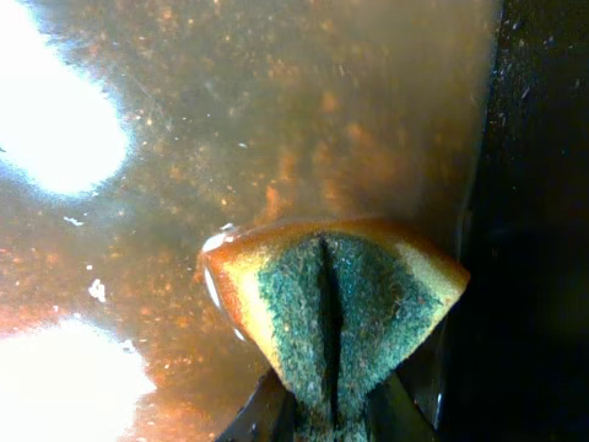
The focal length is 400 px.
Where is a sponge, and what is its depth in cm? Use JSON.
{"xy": [339, 290], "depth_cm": 7.6}
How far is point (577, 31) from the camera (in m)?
0.07
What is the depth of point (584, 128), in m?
0.06
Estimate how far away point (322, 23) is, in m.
0.08
